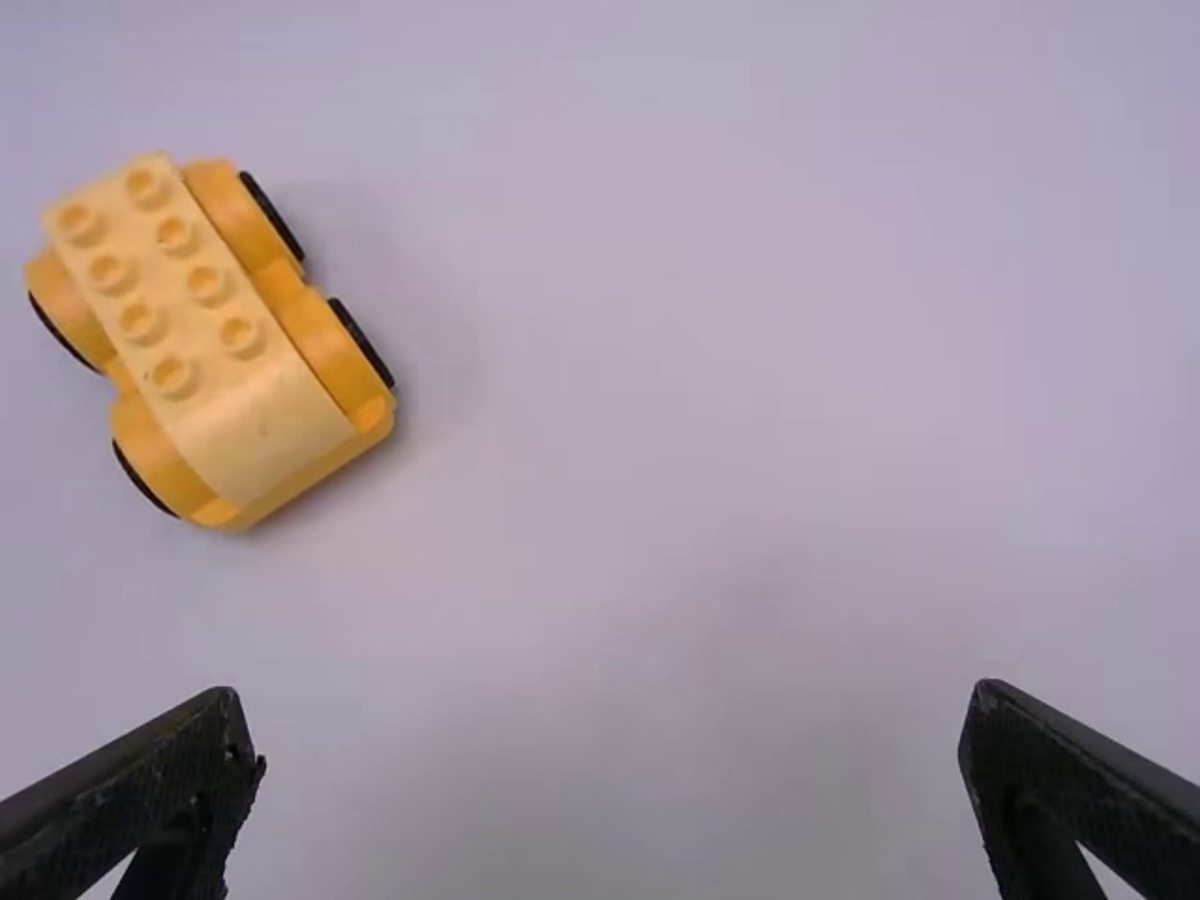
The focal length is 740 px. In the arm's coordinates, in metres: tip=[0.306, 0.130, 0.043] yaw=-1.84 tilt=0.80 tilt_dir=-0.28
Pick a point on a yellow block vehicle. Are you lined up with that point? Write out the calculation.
Yellow block vehicle: at (169, 282)
Going straight down, the gripper lands at: (604, 726)
Offset right in the picture ~ -0.095 m
Offset up in the picture ~ 0.092 m
Picture right, in the arm's axes = (cos(yaw), sin(yaw)) = (cos(-1.84), sin(-1.84)) = (-0.266, -0.964)
Picture up, in the arm's axes = (-sin(yaw), cos(yaw)) = (0.964, -0.266)
Move = offset right * picture right + offset up * picture up = -0.095 * (-0.266, -0.964) + 0.092 * (0.964, -0.266) = (0.114, 0.067) m
Target = tip + move = (0.306, 0.130) + (0.114, 0.067) = (0.420, 0.197) m
Distance to move = sqrt(0.114**2 + 0.067**2) = 0.132 m
Lined up (within 0.02 m)? 0.132 >= 0.02, so no
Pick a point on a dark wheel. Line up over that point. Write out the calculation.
Dark wheel: at (248, 179)
Going straight down, the gripper lands at: (604, 726)
Offset right in the picture ~ -0.089 m
Offset up in the picture ~ 0.131 m
Picture right, in the arm's axes = (cos(yaw), sin(yaw)) = (cos(-1.84), sin(-1.84)) = (-0.266, -0.964)
Picture up, in the arm's axes = (-sin(yaw), cos(yaw)) = (0.964, -0.266)
Move = offset right * picture right + offset up * picture up = -0.089 * (-0.266, -0.964) + 0.131 * (0.964, -0.266) = (0.150, 0.051) m
Target = tip + move = (0.306, 0.130) + (0.150, 0.051) = (0.456, 0.181) m
Distance to move = sqrt(0.150**2 + 0.051**2) = 0.158 m
Lined up to begin with (within 0.02 m)? 0.158 >= 0.02, so no
